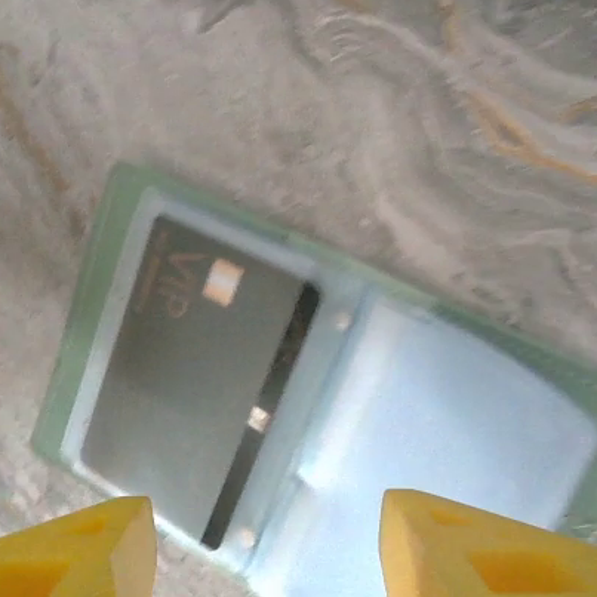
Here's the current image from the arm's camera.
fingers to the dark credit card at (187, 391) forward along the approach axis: 0.078 m.
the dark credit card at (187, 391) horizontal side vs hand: Left.
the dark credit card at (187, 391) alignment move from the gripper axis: Left 0.023 m, down 0.028 m.
